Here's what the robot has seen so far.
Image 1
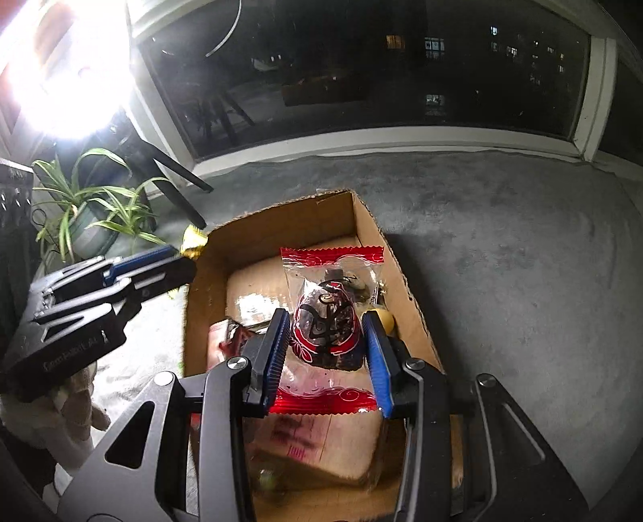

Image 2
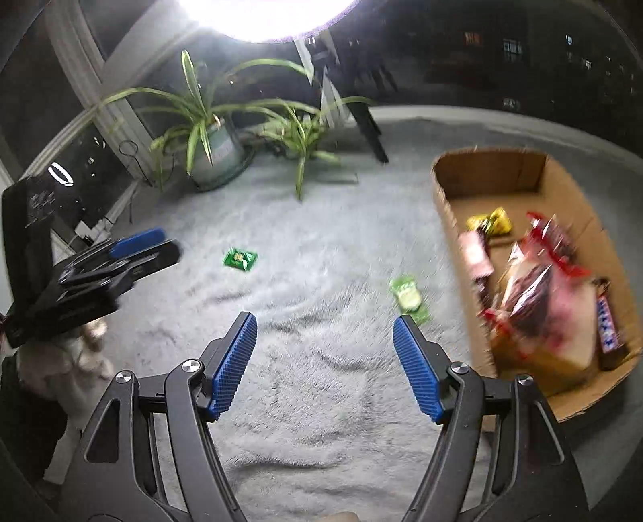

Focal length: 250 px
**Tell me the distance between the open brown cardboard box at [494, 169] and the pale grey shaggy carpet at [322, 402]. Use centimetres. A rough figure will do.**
About 31 cm, straight-line.

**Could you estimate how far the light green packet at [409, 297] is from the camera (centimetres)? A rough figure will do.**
It's roughly 21 cm from the lens.

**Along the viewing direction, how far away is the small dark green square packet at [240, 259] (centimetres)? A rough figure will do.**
That's 31 cm.

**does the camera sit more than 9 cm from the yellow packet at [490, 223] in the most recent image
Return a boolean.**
True

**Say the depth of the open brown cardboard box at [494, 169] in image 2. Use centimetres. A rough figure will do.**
Depth: 23 cm.

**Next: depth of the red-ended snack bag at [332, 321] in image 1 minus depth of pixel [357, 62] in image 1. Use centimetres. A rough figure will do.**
I'd say -19 cm.

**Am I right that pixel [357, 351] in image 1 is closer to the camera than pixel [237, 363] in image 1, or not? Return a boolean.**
False

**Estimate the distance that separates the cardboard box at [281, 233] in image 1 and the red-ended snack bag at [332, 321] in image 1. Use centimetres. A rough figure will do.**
Straight line: 17 cm.

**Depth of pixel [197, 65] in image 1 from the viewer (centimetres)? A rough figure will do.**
27 cm.

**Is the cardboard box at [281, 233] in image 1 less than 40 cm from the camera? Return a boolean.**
True

